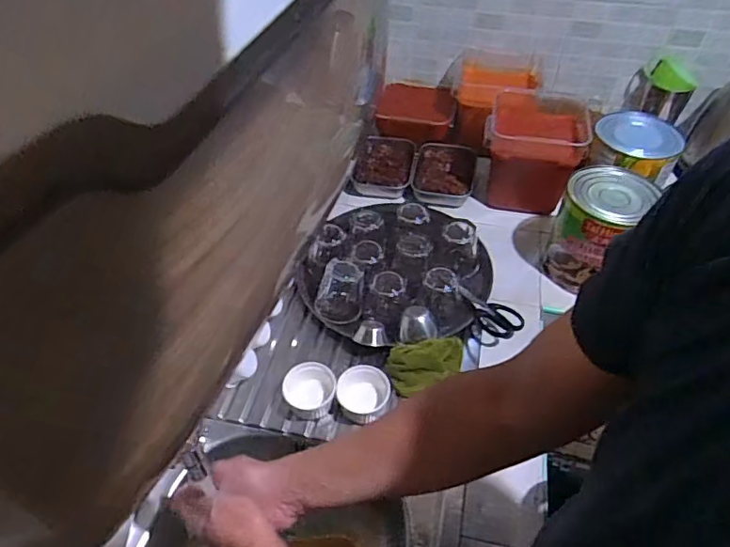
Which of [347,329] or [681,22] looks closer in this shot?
[347,329]

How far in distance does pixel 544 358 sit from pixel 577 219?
0.459m

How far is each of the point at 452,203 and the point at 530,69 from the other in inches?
15.84

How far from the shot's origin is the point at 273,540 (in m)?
0.525

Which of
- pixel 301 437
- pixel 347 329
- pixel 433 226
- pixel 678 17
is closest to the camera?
pixel 301 437

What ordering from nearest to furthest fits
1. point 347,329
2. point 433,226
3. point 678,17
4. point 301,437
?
point 301,437, point 347,329, point 433,226, point 678,17

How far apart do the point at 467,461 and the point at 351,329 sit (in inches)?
15.66

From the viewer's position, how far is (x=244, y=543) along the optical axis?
1.710ft

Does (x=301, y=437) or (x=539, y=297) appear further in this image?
(x=539, y=297)

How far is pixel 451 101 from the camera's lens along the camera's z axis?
3.696 feet

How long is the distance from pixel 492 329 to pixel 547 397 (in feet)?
1.309

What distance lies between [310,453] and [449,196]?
0.662 metres

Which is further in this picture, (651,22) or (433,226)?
(651,22)

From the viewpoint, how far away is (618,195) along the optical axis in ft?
2.836

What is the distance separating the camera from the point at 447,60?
1.211 metres

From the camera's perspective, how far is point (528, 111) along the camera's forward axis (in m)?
1.078

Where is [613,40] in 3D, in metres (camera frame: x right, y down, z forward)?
(0.536, -0.502, 1.134)

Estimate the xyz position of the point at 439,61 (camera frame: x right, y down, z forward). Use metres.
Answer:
(0.173, -0.491, 1.217)

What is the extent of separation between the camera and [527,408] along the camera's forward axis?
1.543 ft

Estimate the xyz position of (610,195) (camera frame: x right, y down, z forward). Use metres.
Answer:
(0.404, -0.129, 0.864)

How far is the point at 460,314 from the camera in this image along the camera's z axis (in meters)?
0.880

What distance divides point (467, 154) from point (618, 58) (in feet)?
1.275

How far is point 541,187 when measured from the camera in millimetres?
1085
